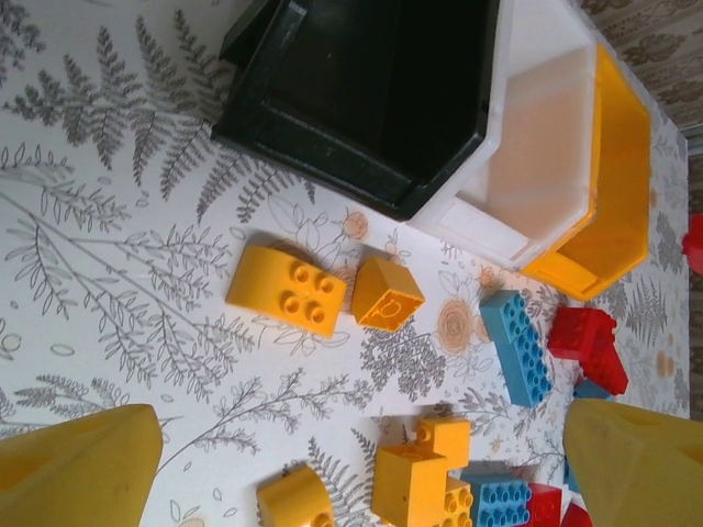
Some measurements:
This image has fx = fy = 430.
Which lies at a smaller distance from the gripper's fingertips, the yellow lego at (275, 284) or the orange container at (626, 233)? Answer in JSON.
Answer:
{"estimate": "yellow lego"}
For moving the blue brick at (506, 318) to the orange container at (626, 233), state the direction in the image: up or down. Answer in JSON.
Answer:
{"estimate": "up"}
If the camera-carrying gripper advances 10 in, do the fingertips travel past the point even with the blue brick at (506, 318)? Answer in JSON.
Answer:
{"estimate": true}
